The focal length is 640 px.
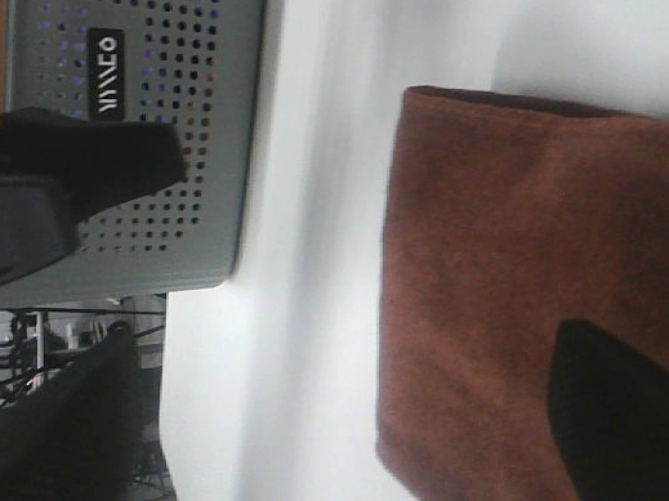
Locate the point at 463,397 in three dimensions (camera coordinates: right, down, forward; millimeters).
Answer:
(34, 39, 174)

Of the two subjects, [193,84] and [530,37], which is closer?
[530,37]

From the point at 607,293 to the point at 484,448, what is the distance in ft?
0.180

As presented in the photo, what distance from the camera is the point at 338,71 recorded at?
26.5 cm

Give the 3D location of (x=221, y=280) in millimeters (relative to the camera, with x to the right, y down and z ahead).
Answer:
(-67, 17, 381)

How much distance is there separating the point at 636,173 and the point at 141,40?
10.63 inches

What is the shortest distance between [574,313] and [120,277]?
27.0cm

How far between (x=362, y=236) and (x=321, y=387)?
0.067 m

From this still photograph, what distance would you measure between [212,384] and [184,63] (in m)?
0.190

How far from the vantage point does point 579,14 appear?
156 millimetres

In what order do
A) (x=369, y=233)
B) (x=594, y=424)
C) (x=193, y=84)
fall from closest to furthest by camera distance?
(x=594, y=424), (x=369, y=233), (x=193, y=84)

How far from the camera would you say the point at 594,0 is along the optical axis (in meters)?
0.153

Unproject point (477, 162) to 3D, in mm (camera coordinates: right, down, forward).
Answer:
(38, -24, 172)

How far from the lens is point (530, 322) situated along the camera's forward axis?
0.153 meters

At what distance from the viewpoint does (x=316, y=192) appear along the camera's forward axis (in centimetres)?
27.9

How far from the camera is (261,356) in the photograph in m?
0.328

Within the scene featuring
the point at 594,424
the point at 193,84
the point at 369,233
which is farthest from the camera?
the point at 193,84

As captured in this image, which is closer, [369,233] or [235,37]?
[369,233]

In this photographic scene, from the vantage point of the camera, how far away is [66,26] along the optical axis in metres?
0.310

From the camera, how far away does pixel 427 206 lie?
190mm

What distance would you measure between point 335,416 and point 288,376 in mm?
49

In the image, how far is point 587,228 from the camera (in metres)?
0.140
